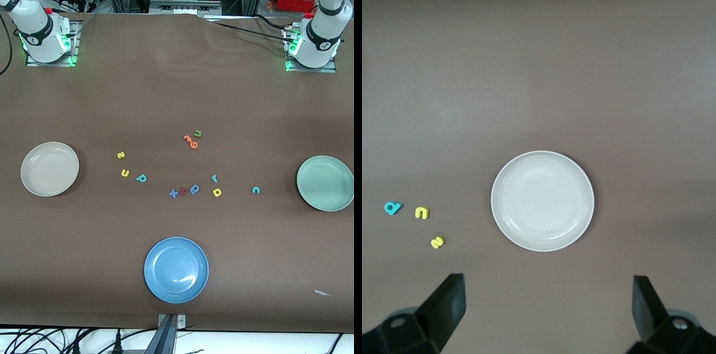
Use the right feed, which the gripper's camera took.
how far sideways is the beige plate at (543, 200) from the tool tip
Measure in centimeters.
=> left by 4.0
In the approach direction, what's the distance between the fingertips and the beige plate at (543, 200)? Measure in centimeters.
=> 40.3
